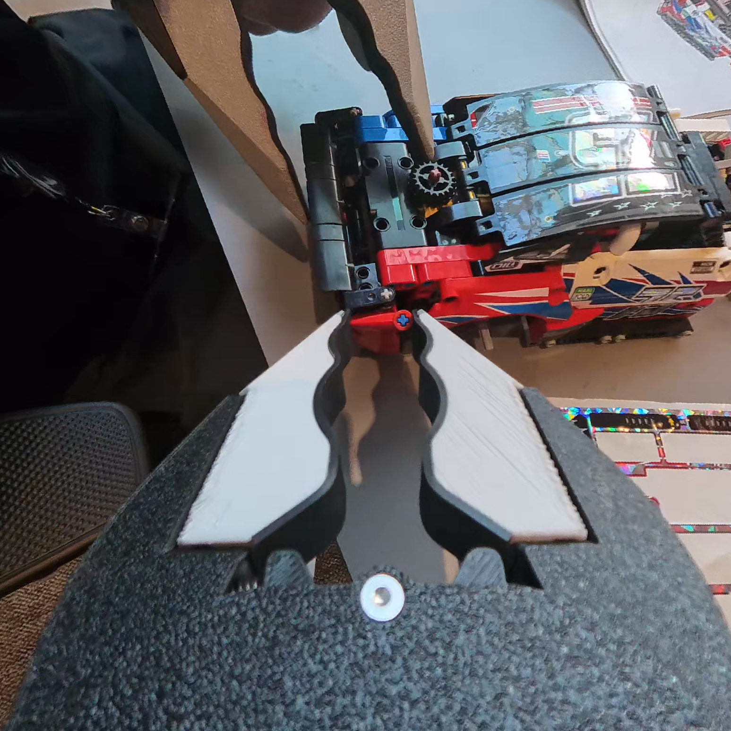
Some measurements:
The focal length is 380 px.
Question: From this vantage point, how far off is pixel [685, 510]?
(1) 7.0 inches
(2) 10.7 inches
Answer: 1

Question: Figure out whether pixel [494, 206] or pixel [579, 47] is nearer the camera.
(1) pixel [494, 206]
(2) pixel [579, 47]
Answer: 1

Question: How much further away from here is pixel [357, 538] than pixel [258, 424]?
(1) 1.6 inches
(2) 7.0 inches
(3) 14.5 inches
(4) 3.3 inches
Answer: 4

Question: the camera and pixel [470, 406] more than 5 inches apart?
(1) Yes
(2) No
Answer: 2

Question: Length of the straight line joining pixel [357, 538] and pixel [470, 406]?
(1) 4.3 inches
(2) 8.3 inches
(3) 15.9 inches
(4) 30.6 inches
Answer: 1

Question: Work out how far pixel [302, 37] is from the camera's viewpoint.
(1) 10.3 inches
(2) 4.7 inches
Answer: 1

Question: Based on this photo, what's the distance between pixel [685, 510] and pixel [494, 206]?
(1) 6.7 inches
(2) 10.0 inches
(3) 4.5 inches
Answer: 1

